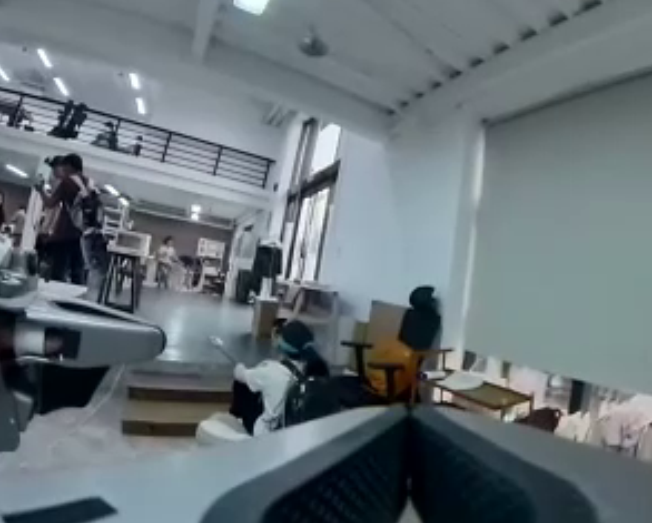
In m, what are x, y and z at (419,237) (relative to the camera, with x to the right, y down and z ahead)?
(0.790, -0.207, 2.783)

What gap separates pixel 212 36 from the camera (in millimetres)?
2679

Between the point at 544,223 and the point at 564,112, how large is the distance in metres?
0.829

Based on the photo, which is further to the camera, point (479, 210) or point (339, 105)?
point (339, 105)

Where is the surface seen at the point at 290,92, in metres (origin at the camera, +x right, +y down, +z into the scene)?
(-0.390, -1.586, 3.030)

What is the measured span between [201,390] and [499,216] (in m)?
2.680

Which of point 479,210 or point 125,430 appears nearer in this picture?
point 125,430

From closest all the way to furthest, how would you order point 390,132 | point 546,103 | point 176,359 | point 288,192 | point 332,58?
point 546,103 < point 332,58 < point 176,359 < point 390,132 < point 288,192

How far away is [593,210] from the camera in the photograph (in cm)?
155.3

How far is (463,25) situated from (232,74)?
2020mm

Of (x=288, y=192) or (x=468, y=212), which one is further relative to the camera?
(x=288, y=192)

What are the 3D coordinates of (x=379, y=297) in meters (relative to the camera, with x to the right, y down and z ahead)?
(0.506, 0.349, 3.221)

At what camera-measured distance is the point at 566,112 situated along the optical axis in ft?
5.823

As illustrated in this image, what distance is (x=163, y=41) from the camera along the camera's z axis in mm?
2571

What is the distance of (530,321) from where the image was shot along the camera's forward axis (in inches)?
73.76

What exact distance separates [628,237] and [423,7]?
1.966 metres

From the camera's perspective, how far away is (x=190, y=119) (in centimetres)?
592.1

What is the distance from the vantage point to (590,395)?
1.470 m

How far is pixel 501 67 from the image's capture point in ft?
6.513

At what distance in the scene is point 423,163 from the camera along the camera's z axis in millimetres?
2899

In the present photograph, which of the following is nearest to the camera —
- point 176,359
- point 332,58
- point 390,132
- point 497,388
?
point 497,388

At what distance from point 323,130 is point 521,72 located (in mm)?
4215

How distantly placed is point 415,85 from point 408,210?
1.188 m
